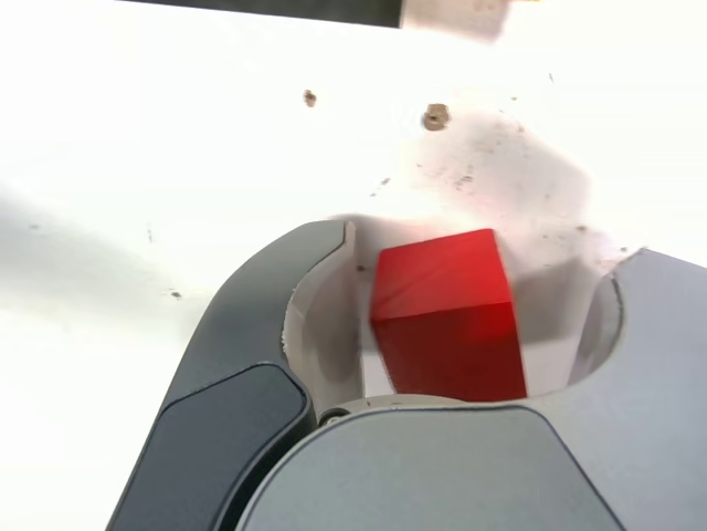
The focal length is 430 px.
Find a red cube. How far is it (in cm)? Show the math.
Pixel: (465, 329)
Endpoints: (376, 333), (512, 311)
Span in pixels = √((512 - 376)² + (333 - 311)²) = 138 px
Physical span ≈ 3.7 cm
Distance = focal length × physical span / span in pixels = 430 × 3.7 / 138 = 11.5 cm
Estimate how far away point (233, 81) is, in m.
0.132
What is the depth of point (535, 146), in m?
0.129
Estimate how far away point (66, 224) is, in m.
0.170
